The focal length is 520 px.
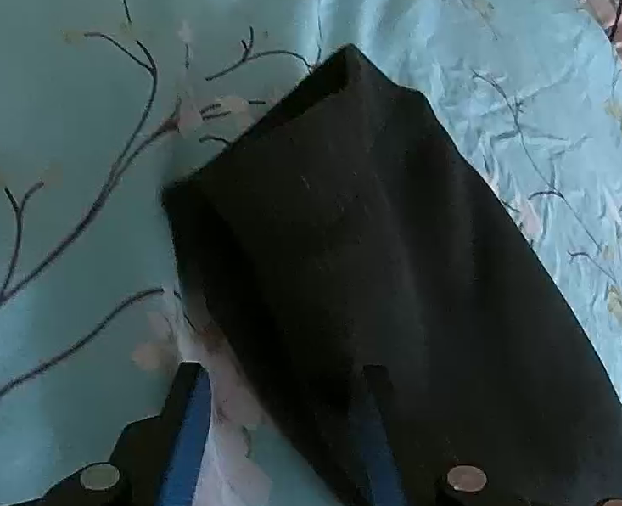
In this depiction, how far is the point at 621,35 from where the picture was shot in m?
0.522

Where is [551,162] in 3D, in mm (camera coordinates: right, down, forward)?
(192, -71, 380)

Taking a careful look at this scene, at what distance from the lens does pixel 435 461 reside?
84 mm

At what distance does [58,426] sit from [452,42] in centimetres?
36.8

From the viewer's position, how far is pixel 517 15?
461 millimetres

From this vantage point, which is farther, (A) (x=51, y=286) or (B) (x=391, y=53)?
(B) (x=391, y=53)

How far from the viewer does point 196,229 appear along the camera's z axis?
0.172 meters

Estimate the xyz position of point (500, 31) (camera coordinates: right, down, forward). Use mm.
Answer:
(177, -203, 430)

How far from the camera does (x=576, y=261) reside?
1.137ft

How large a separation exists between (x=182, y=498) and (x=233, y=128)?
0.157 meters

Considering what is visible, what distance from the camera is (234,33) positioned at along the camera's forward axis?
0.232 meters

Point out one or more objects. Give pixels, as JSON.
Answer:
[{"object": "dark pants", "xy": [379, 251]}]

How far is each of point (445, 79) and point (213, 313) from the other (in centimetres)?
25.4

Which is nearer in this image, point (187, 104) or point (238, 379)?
point (238, 379)

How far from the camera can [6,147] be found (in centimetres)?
14.4

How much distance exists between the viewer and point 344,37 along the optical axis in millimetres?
284

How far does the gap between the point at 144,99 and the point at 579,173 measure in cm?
37.2

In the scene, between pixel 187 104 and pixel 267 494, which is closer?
pixel 267 494
